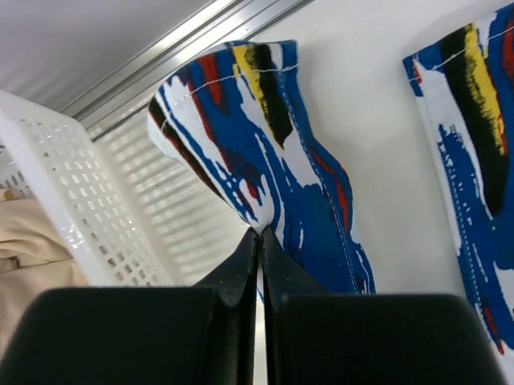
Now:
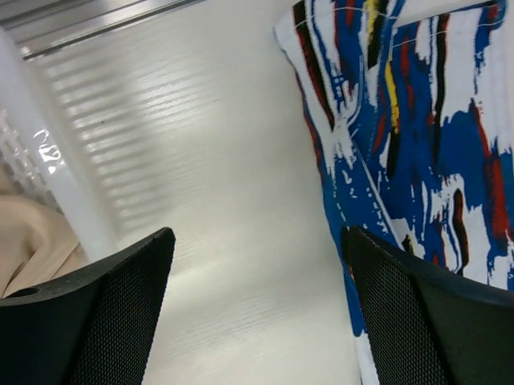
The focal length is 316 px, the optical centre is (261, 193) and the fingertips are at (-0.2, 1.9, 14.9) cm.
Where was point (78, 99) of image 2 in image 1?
[136, 166]
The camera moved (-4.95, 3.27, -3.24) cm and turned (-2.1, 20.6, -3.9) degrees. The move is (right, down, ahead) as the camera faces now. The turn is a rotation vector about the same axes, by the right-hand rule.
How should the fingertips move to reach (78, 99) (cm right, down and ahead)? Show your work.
In image 1: (136, 166)
Lens distortion: small
With the camera's turn undone = (136, 166) rotated by (2.1, -20.6, 3.9) degrees = (-23, 131)
Parallax in x = -23 - 78 = -101 px
Pixels from centre = -23 - 261 = -284 px
Depth = (focal length * move right - pixels from centre * move ahead) / parallax = (316 * (-4.95) - (-284) * (-3.24)) / (-101) = (-1564.2 - 920.16) / (-101) = -2484.36 / (-101) = 24.6 cm
Right of the camera ≈ -14.5 cm
Down from the camera ≈ -7.5 cm
From the fingertips = (right, down, depth) - fingertips = (-14.5, -7.5, 24.6) - (-0.2, 1.9, 14.9) = (-14.3, -9.4, 9.7) cm
If I closed now, would that point be between the fingertips? no
